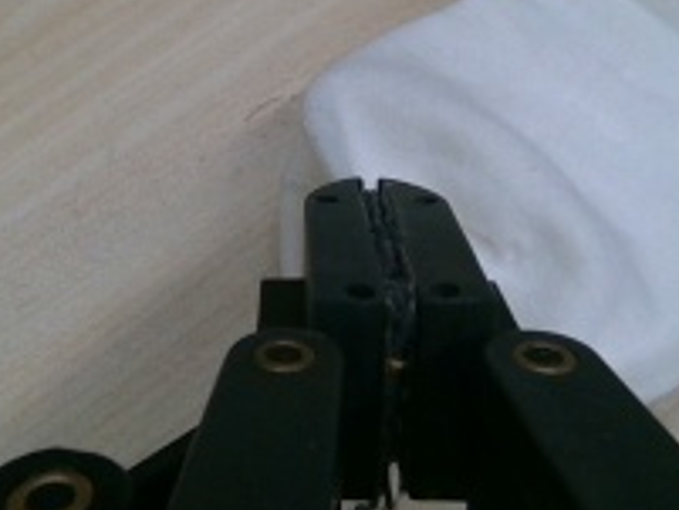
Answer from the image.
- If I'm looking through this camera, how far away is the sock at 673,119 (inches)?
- 6.0 in
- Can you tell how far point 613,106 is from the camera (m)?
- 0.149 m
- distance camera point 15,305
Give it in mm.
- 127 mm
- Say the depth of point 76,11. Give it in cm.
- 15.1 cm
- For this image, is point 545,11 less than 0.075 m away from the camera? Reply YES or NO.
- NO
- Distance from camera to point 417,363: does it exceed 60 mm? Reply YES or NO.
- YES
